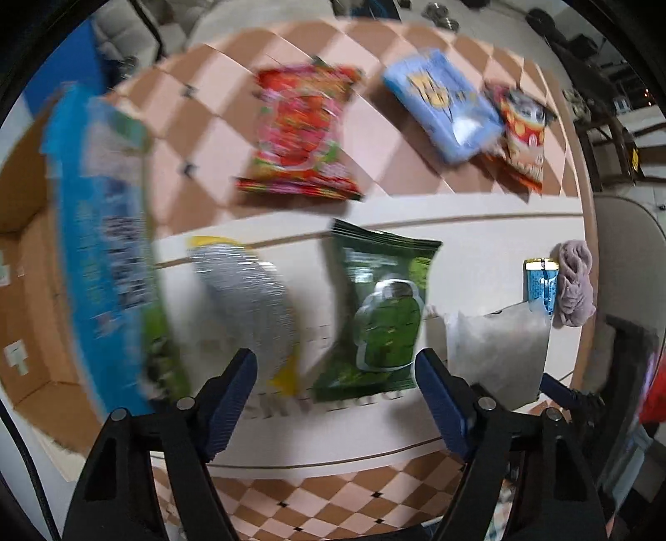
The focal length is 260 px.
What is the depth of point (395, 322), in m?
0.160
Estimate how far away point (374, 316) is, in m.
0.158
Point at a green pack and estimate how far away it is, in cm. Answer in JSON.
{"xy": [371, 357], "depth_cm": 15.9}
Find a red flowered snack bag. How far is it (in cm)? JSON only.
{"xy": [296, 156], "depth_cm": 14.9}
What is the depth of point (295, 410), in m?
0.207
